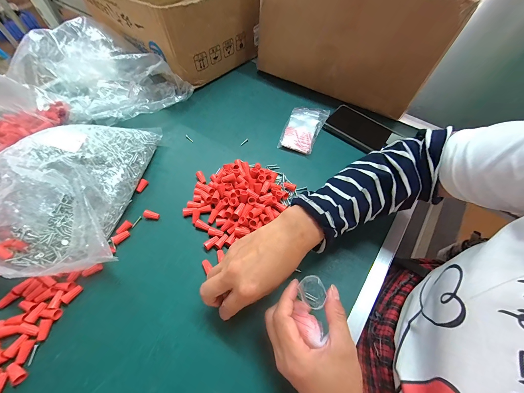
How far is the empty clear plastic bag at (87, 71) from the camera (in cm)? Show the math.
Opposite edges: (30, 30), (171, 106)
Real size ~ 32.7 cm
Apparent size = sqrt((171 - 30)**2 + (106 - 30)**2) = 160 px
Focal length ~ 230 px
Distance = focal length * real size / apparent size = 230 * 32.7 / 160 = 47.0 cm
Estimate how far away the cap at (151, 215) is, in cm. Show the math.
Opposite edges: (143, 212), (159, 218)
Real size ~ 2.7 cm
Apparent size = sqrt((159 - 143)**2 + (218 - 212)**2) = 17 px
Distance = focal length * real size / apparent size = 230 * 2.7 / 17 = 36.5 cm
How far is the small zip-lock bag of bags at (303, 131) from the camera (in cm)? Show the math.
Opposite edges: (315, 108), (295, 151)
Real size ~ 9.3 cm
Apparent size = sqrt((315 - 295)**2 + (151 - 108)**2) = 47 px
Distance = focal length * real size / apparent size = 230 * 9.3 / 47 = 45.5 cm
